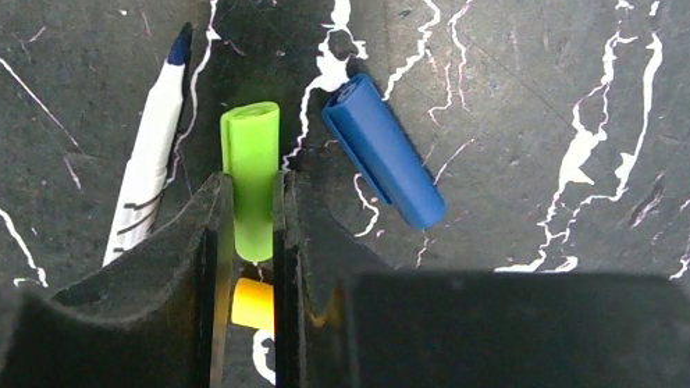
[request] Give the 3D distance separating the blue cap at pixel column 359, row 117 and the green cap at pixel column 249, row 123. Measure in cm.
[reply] About 2.5 centimetres.
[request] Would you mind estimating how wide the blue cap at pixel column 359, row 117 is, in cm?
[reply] About 1.4 centimetres.
